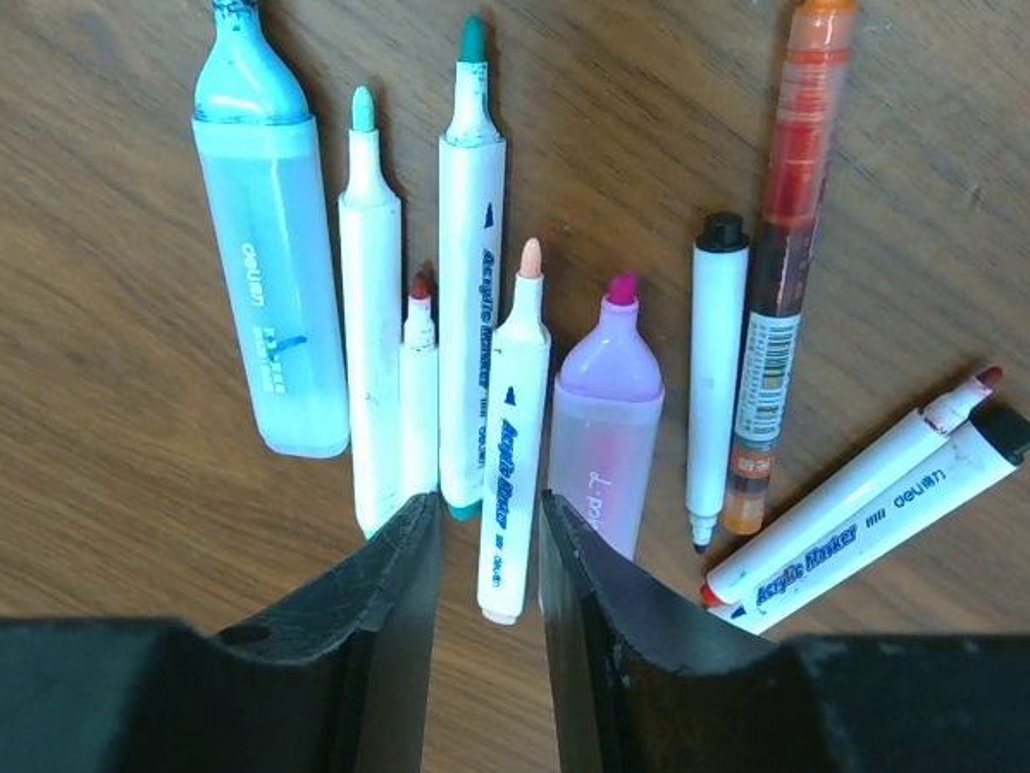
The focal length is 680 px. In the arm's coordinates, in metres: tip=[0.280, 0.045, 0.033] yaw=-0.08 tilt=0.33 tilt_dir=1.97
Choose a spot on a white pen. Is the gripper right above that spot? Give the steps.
White pen: pixel (369, 207)
Going straight down, the gripper lands at: (496, 464)
Error right in the image ≈ -0.026 m
Error up in the image ≈ 0.059 m
Image right, in the arm's axes = (cos(yaw), sin(yaw)) = (cos(-0.08), sin(-0.08)) = (0.997, -0.080)
Image up, in the arm's axes = (-sin(yaw), cos(yaw)) = (0.080, 0.997)
Move = error right × image right + error up × image up = -0.026 × (0.997, -0.080) + 0.059 × (0.080, 0.997) = (-0.021, 0.061) m
Target = tip + move = (0.280, 0.045) + (-0.021, 0.061) = (0.259, 0.106) m
Length of the move = √((-0.021)² + 0.061²) = 0.065 m
Lined up (within 0.02 m)? 0.065 ≥ 0.02, so no
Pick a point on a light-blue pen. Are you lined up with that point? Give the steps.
Light-blue pen: pixel (255, 128)
Going straight down, the gripper lands at: (496, 464)
Error right in the image ≈ -0.044 m
Error up in the image ≈ 0.075 m
Image right, in the arm's axes = (cos(yaw), sin(yaw)) = (cos(-0.08), sin(-0.08)) = (0.997, -0.080)
Image up, in the arm's axes = (-sin(yaw), cos(yaw)) = (0.080, 0.997)
Move = error right × image right + error up × image up = -0.044 × (0.997, -0.080) + 0.075 × (0.080, 0.997) = (-0.038, 0.078) m
Target = tip + move = (0.280, 0.045) + (-0.038, 0.078) = (0.242, 0.123) m
Length of the move = √((-0.038)² + 0.078²) = 0.087 m
Lined up (within 0.02 m)? 0.087 ≥ 0.02, so no
